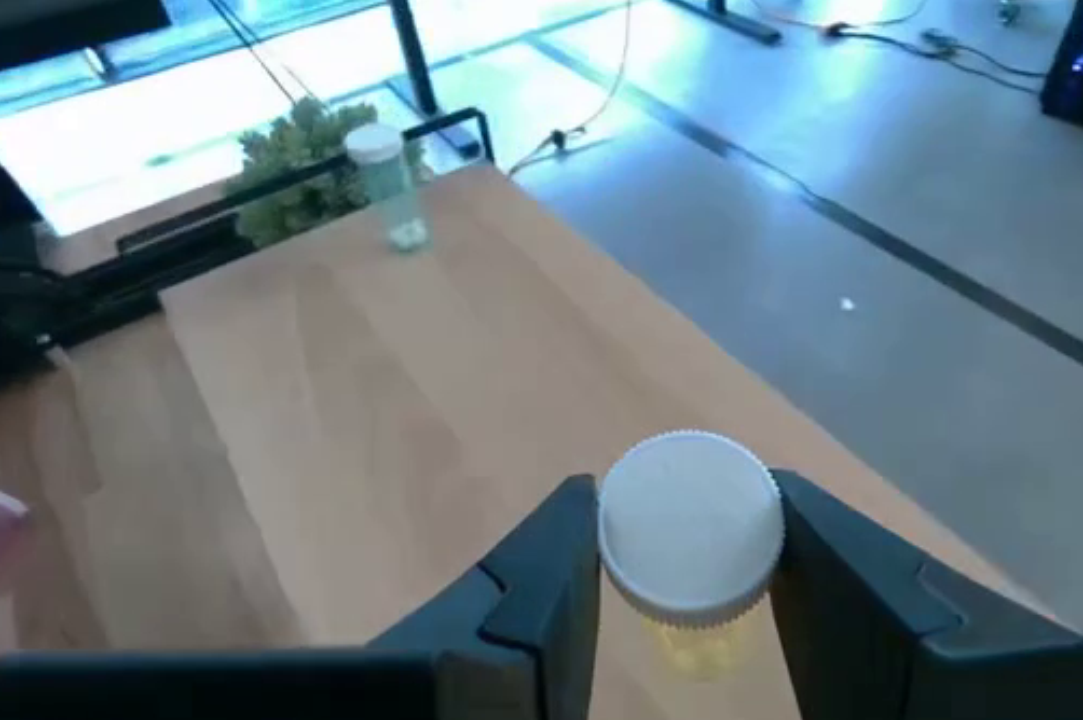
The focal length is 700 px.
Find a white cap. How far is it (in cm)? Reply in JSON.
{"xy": [689, 520], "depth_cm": 9.3}
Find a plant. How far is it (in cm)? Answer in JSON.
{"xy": [307, 134], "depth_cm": 49.7}
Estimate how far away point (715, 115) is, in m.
2.43
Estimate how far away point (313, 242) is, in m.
0.38
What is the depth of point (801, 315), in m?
1.73
